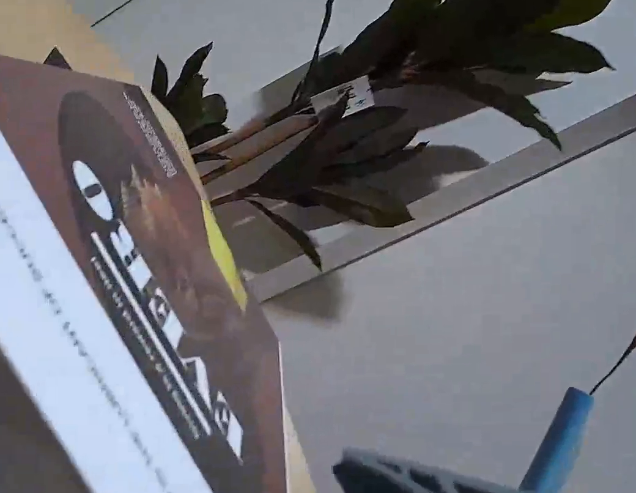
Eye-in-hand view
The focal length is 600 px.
distance from camera to the surface at (523, 159): 1.51 m
distance camera to the surface at (24, 1): 0.40 m
the surface at (366, 375) distance to camera: 1.57 m
the surface at (324, 273) distance from lens: 1.66 m
distance from camera to the surface at (279, 292): 1.66 m
camera range to the surface at (493, 334): 1.53 m
distance camera to the surface at (328, 122): 1.34 m
